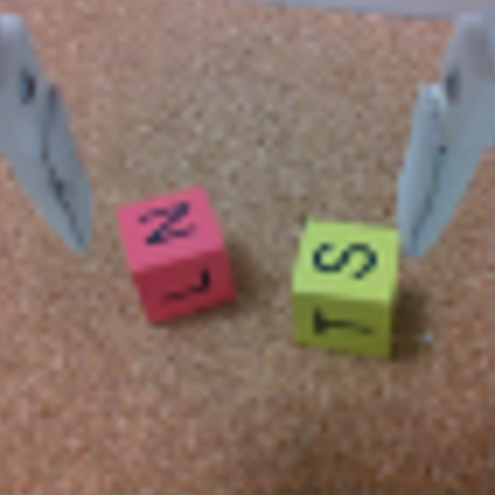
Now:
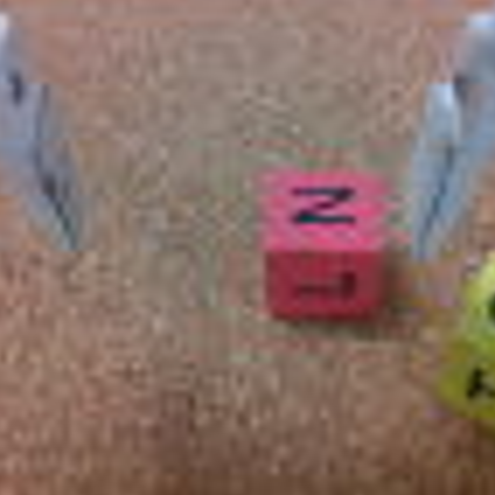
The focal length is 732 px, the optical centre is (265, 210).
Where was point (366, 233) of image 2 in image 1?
[206, 232]
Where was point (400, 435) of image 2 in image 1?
[277, 379]
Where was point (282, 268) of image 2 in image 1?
[148, 279]
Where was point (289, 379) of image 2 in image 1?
[179, 367]
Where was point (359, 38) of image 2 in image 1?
[155, 68]
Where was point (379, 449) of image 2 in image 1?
[264, 395]
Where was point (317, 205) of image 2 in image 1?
[161, 221]
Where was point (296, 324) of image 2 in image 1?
[172, 321]
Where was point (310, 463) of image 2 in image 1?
[214, 424]
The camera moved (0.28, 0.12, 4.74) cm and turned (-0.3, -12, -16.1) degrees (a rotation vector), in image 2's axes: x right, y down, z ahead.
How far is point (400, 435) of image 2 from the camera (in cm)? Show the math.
Match in image 1: (277, 379)
Lens distortion: small
Without the rotation = (277, 379) rotated by (0.3, 12, 16.1) degrees = (383, 396)
Shift in y = 396 - 435 = -39 px
Pixels from centre = 396 - 210 = 186 px
Depth = (focal length * move down - pixels from centre * move ahead) / shift = (732 * 0.12 - 186 * 4.74) / (-39) = (87.84 - 881.64) / (-39) = -793.8 / (-39) = 20.4 cm
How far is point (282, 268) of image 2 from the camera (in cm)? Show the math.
Match in image 1: (148, 279)
Lens distortion: small
Without the rotation = (148, 279) rotated by (0.3, 12, 16.1) degrees = (287, 261)
Shift in y = 261 - 268 = -7 px, too small to triangulate
Depth: about 22.1 cm
